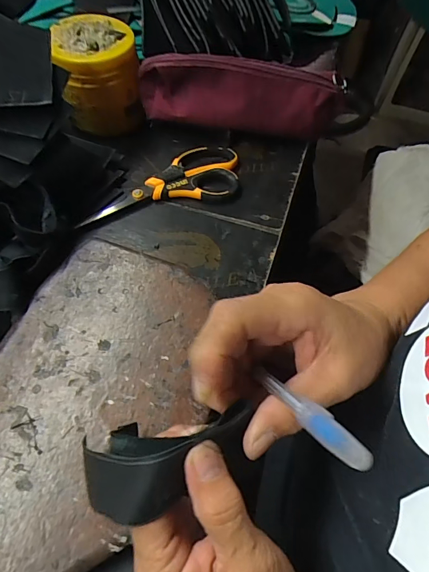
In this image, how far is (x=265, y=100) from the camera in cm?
42.8

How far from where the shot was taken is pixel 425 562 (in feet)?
0.53

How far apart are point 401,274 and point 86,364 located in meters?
0.25

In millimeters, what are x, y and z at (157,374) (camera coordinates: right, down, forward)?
(-43, 67, 297)

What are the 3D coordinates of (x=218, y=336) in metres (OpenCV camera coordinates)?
(0.002, 0.023, 0.183)

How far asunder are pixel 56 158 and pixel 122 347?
208 millimetres

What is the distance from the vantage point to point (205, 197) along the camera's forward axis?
42.4cm

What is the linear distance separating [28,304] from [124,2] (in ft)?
1.57

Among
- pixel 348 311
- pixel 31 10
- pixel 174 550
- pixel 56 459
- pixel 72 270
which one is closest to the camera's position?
pixel 174 550

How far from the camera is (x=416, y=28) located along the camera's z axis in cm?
138.2

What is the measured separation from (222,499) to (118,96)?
0.42 metres

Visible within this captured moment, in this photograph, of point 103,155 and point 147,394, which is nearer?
point 147,394

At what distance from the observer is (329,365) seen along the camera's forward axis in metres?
0.20

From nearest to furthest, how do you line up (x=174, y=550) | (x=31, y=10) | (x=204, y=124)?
(x=174, y=550), (x=204, y=124), (x=31, y=10)

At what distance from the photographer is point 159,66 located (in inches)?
16.36

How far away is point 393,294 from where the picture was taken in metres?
0.27

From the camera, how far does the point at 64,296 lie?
333 millimetres

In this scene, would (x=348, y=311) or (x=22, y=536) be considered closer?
(x=348, y=311)

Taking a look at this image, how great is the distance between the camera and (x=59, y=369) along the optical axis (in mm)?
298

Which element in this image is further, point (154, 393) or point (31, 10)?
point (31, 10)

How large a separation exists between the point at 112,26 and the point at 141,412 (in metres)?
0.41

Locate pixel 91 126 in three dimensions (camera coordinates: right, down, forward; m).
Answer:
(-0.144, -0.188, 0.463)

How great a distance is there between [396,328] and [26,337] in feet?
0.89
